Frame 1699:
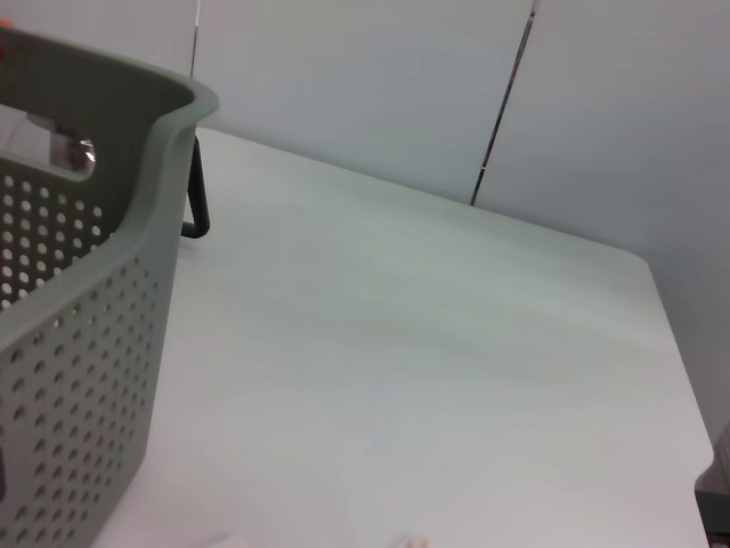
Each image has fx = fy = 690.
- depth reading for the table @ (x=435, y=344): 53.1 cm
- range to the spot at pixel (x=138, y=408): 30.9 cm
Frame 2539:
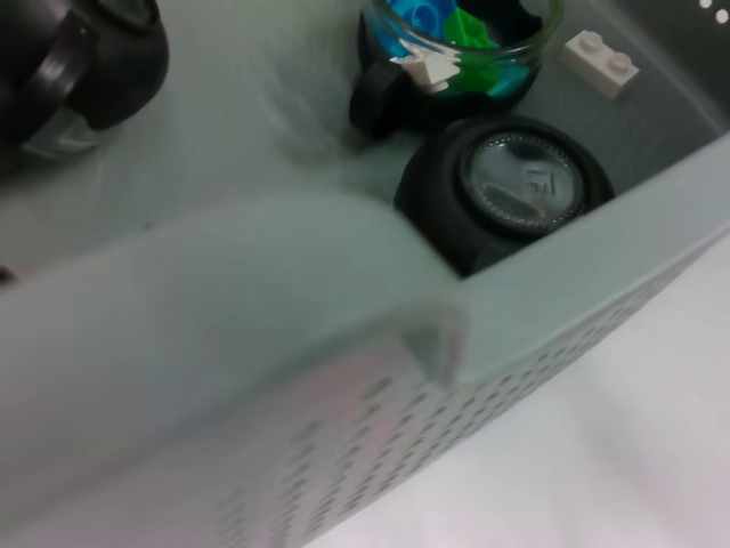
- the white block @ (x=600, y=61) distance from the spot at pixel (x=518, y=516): 19.8 cm
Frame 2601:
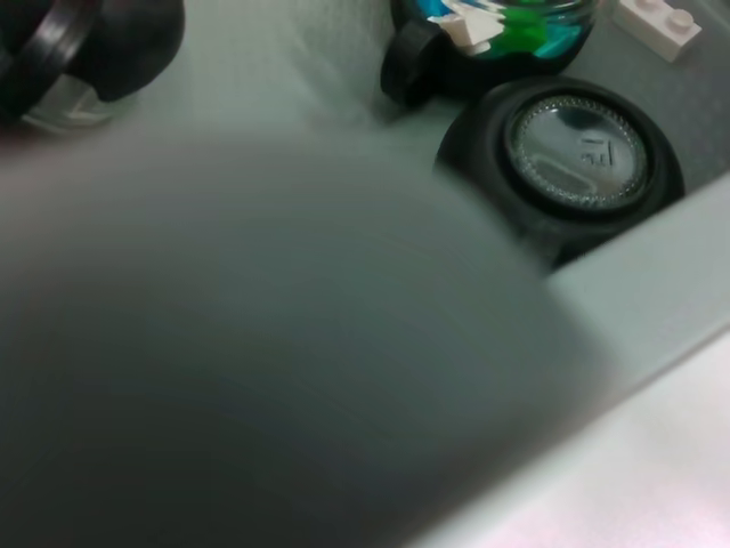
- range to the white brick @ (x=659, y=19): 27.4 cm
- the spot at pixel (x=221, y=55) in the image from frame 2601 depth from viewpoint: 25.8 cm
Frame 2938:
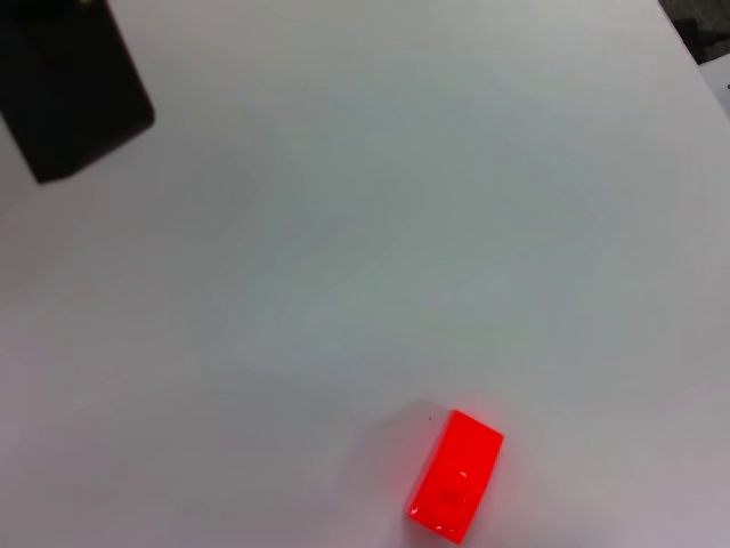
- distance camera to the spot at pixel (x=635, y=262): 20.9 cm
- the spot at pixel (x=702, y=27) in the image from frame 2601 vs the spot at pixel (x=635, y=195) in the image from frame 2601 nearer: the spot at pixel (x=635, y=195) in the image from frame 2601
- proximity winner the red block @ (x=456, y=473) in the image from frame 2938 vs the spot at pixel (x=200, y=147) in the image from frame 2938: the red block @ (x=456, y=473) in the image from frame 2938
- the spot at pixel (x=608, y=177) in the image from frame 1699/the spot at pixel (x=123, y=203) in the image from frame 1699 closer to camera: the spot at pixel (x=123, y=203) in the image from frame 1699
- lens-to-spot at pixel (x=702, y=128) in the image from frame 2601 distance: 26.1 cm
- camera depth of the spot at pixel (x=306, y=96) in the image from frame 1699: 86.0 cm
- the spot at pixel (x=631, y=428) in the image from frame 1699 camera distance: 49.3 cm
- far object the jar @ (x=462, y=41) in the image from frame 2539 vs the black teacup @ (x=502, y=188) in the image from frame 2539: the jar
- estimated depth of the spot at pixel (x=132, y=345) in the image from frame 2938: 20.6 cm
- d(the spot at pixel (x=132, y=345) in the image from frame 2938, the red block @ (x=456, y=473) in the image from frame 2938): 10.0 cm
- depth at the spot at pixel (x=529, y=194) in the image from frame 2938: 21.3 cm
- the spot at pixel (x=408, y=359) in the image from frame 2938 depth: 20.3 cm
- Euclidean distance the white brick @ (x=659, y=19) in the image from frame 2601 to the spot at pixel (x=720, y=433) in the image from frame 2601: 16.1 cm
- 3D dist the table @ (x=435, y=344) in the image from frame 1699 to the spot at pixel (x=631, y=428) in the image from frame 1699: 14.9 cm
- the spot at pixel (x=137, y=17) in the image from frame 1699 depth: 86.9 cm
